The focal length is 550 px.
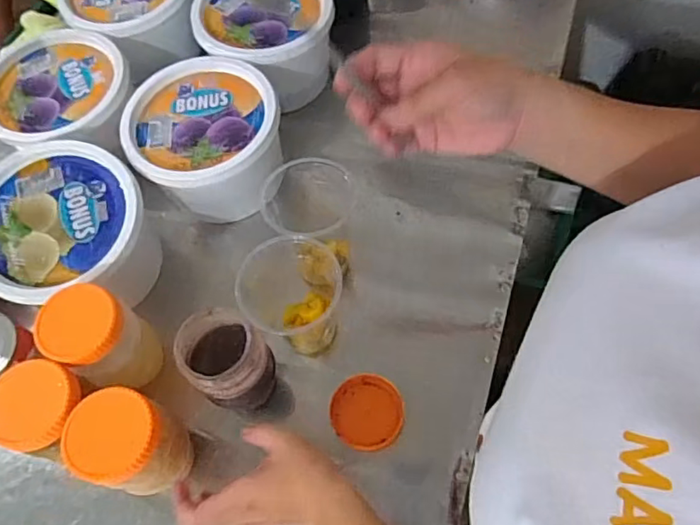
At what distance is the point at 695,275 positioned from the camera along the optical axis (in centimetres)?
25.2

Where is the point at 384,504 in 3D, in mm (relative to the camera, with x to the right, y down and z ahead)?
(34, 239, 537)

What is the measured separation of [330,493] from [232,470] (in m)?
0.182

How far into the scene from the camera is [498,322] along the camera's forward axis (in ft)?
1.962

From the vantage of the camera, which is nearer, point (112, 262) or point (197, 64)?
point (112, 262)

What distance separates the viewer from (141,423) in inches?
17.22

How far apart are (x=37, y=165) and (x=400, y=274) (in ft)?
1.350

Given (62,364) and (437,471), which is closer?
(62,364)

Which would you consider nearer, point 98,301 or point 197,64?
point 98,301

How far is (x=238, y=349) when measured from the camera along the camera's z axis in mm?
501

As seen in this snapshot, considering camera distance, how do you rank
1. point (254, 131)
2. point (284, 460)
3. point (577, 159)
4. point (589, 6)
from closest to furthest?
point (577, 159) → point (284, 460) → point (254, 131) → point (589, 6)

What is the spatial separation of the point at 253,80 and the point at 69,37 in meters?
0.268

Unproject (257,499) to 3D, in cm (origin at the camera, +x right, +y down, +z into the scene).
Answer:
(-7.3, 18.9, 43.4)

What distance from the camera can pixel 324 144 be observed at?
29.29 inches

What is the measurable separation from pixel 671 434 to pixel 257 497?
1.055 feet

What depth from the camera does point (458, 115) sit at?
0.382 metres

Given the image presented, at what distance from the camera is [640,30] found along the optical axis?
1.078 metres

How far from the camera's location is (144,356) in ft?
1.907

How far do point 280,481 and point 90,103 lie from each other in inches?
19.45

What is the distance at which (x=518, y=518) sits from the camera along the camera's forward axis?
244 millimetres

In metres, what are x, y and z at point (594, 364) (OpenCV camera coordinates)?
(0.117, 0.048, 0.260)

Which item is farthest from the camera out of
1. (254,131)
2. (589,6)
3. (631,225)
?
(589,6)

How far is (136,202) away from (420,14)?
0.587m
